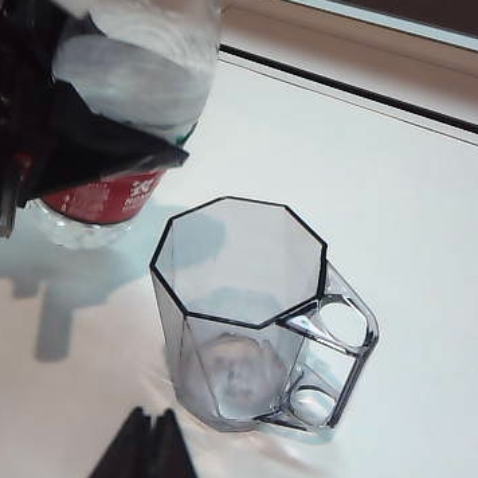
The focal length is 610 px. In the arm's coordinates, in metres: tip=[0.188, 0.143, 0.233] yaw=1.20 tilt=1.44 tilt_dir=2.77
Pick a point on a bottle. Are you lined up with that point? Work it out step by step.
Bottle: pixel (144, 65)
Spot straight below the gripper: below the image
Offset right in the image ≈ -0.022 m
Offset up in the image ≈ 0.180 m
Image right, in the arm's axes = (cos(yaw), sin(yaw)) = (cos(1.20), sin(1.20)) = (0.362, 0.932)
Image up, in the arm's axes = (-sin(yaw), cos(yaw)) = (-0.932, 0.362)
Move = offset right × image right + offset up × image up = -0.022 × (0.362, 0.932) + 0.180 × (-0.932, 0.362) = (-0.176, 0.045) m
New position = tip + move = (0.188, 0.143) + (-0.176, 0.045) = (0.012, 0.188) m
Distance to move = √((-0.176)² + 0.045²) = 0.182 m
Lined up (within 0.02 m)? 0.182 ≥ 0.02, so no
